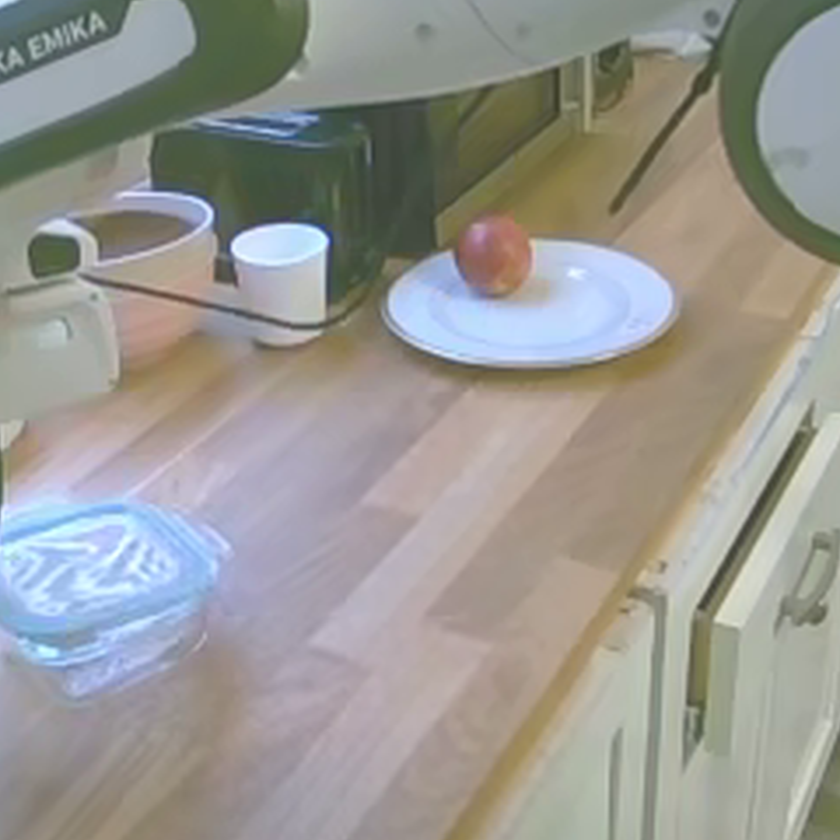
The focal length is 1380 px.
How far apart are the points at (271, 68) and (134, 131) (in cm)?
5.7
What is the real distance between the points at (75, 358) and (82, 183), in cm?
17.0
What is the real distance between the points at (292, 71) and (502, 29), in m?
0.07
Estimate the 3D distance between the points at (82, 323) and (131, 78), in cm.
29.8
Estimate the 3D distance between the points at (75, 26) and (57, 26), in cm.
0.7
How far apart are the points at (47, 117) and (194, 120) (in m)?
0.05
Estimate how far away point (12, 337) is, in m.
0.74
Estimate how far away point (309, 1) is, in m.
0.47
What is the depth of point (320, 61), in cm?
47.8
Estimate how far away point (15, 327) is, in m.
0.74
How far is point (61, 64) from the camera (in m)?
0.49
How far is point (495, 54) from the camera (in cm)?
48.2
